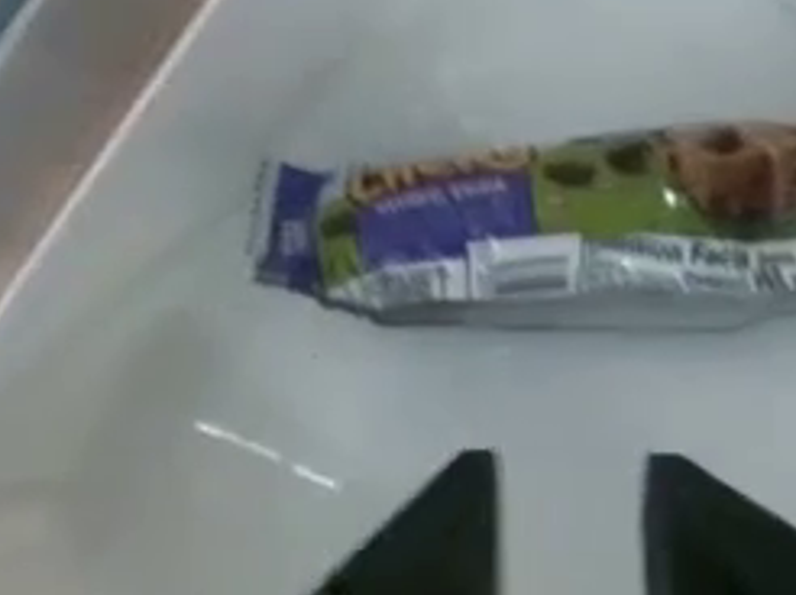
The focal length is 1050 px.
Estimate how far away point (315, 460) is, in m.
0.207
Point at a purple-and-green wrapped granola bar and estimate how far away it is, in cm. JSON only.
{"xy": [635, 221], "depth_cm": 18.1}
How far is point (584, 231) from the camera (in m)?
0.181
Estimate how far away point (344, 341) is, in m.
0.207
